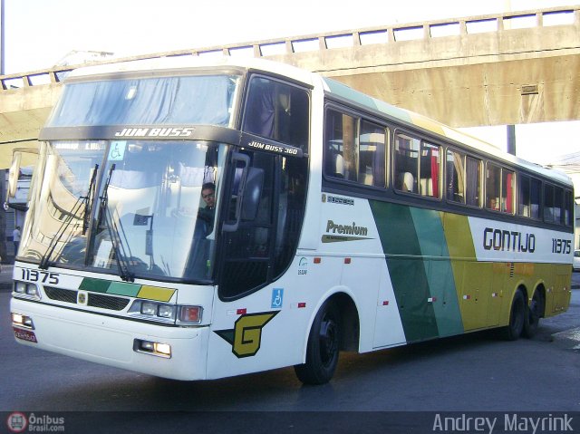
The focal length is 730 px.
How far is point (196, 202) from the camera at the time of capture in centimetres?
641

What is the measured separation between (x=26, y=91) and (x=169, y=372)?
22.8 meters

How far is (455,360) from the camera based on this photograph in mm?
10969

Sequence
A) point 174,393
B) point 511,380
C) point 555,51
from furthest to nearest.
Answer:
point 555,51, point 511,380, point 174,393

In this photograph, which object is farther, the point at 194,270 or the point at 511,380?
the point at 511,380

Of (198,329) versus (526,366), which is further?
(526,366)

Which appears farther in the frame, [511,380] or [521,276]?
[521,276]

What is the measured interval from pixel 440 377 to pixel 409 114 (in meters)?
3.58

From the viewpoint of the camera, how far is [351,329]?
8641 millimetres

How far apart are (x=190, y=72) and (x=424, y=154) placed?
4.34 metres

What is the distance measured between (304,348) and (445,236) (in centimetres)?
404

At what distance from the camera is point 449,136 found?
36.6 feet

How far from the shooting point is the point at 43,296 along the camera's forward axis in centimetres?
699

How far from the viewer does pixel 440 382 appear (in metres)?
8.88

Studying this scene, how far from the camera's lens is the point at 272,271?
281 inches

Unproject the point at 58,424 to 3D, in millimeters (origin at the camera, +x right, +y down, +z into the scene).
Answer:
(-1969, 1765, 6250)

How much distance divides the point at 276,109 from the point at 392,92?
1560cm

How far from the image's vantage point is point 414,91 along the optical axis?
22.2 metres

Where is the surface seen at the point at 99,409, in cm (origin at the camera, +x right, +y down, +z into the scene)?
(-178, 179, 686)

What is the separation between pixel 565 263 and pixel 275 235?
1134 cm

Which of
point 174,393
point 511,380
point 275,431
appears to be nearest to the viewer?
point 275,431

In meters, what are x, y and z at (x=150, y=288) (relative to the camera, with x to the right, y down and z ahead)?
(-1.20, 0.62, 6.34)

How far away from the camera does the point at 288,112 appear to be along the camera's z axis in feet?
24.5
